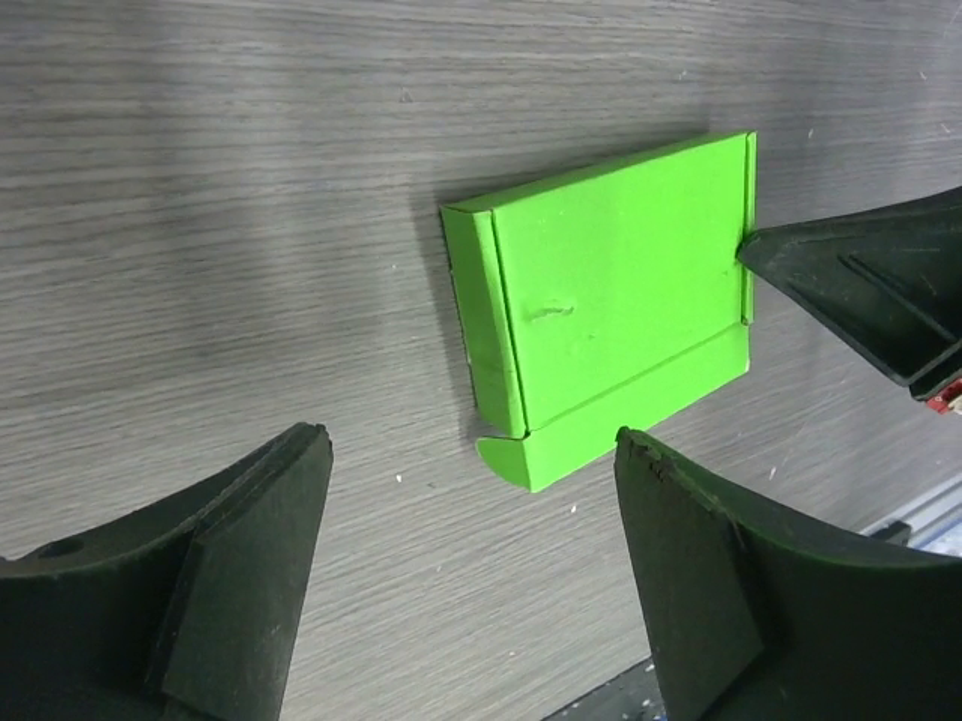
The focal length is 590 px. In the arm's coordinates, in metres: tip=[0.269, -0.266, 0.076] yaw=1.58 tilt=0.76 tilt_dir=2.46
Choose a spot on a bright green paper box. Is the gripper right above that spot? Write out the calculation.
Bright green paper box: pixel (603, 289)
Going straight down, the gripper lands at: (375, 368)
Error right in the picture ≈ 0.074 m
Error up in the picture ≈ 0.024 m
Picture right, in the arm's axes = (cos(yaw), sin(yaw)) = (cos(1.58), sin(1.58)) = (-0.009, 1.000)
Picture up, in the arm's axes = (-sin(yaw), cos(yaw)) = (-1.000, -0.009)
Move = error right * picture right + error up * picture up = 0.074 * (-0.009, 1.000) + 0.024 * (-1.000, -0.009) = (-0.025, 0.074) m
Target = tip + move = (0.269, -0.266) + (-0.025, 0.074) = (0.244, -0.192) m
Distance to move = sqrt((-0.025)^2 + 0.074^2) = 0.078 m
Lined up (within 0.02 m)? 0.078 >= 0.02, so no
